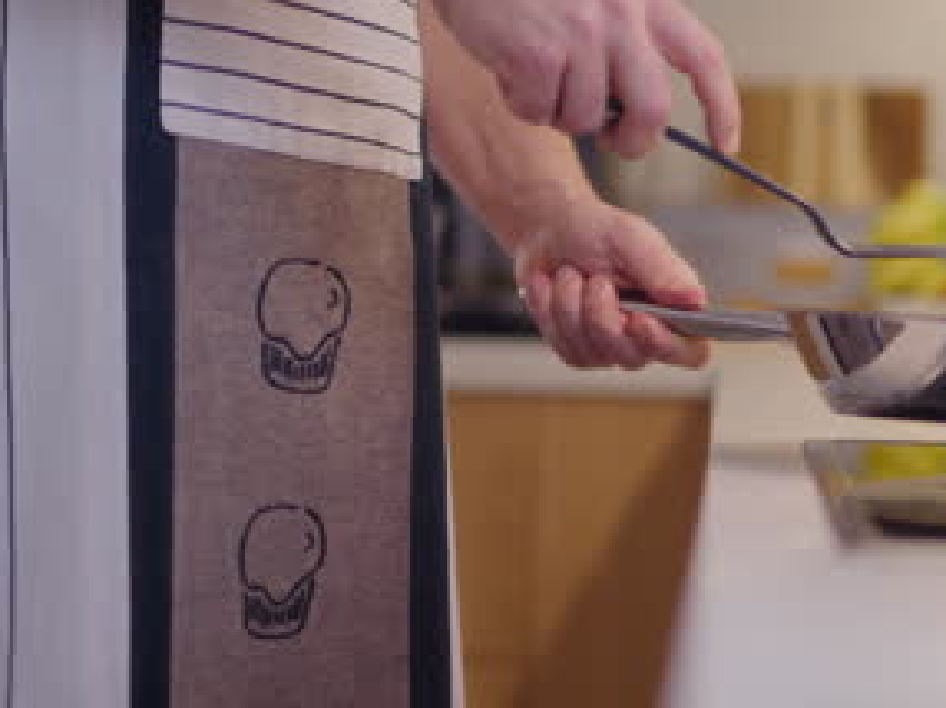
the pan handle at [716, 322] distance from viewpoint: 5.2 feet
